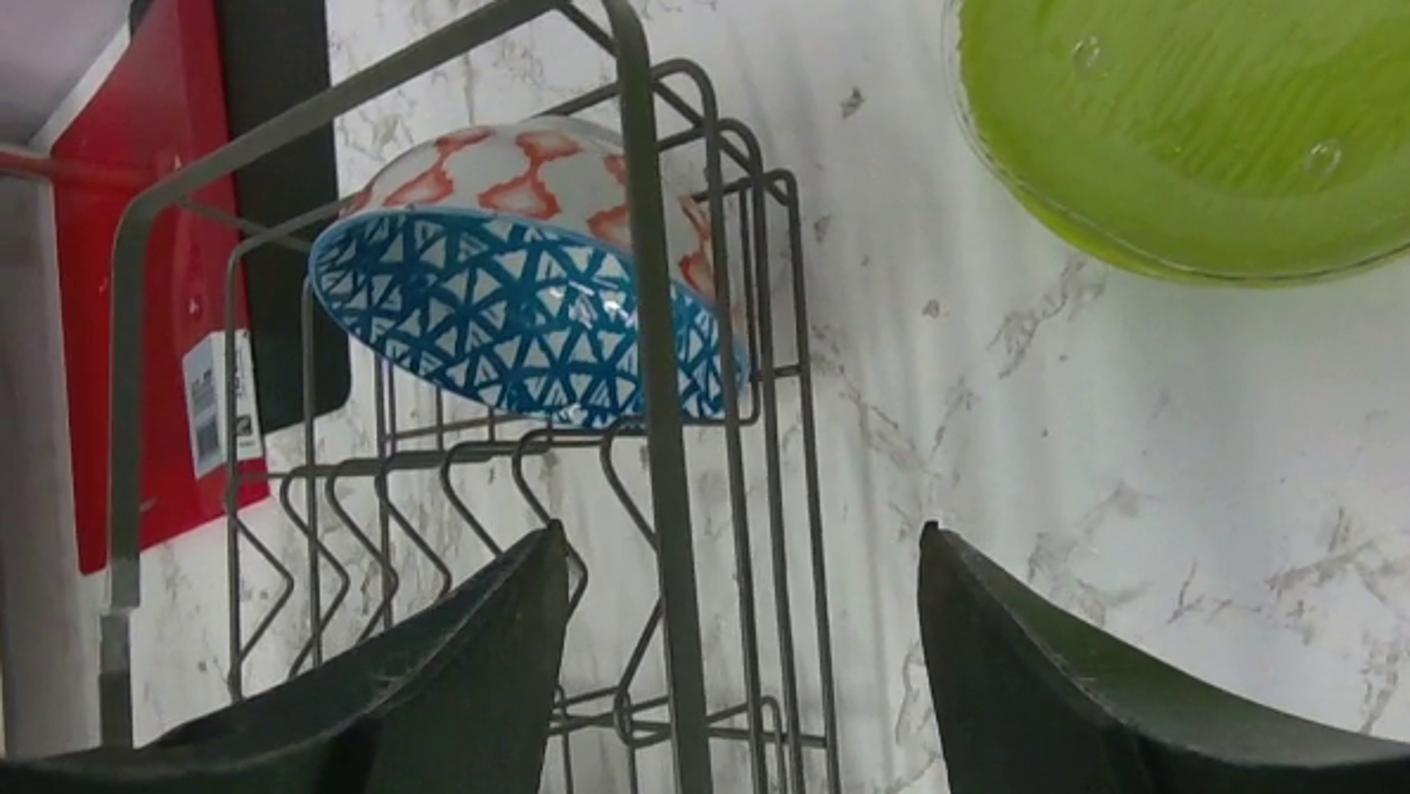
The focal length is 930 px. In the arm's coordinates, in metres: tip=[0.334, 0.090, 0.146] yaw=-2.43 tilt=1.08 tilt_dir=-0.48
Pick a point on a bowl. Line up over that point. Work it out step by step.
Bowl: at (522, 278)
Where the gripper would land: (1021, 528)
Gap right in the image ≈ -0.139 m
Gap up in the image ≈ 0.080 m
Image right, in the arm's axes = (cos(yaw), sin(yaw)) = (cos(-2.43), sin(-2.43)) = (-0.757, -0.653)
Image up, in the arm's axes = (-sin(yaw), cos(yaw)) = (0.653, -0.757)
Move = gap right × image right + gap up × image up = -0.139 × (-0.757, -0.653) + 0.080 × (0.653, -0.757) = (0.157, 0.030) m
New position = tip + move = (0.334, 0.090) + (0.157, 0.030) = (0.491, 0.120) m
Distance to move = √(0.157² + 0.030²) = 0.160 m
Lined up already (within 0.02 m)? 0.160 ≥ 0.02, so no
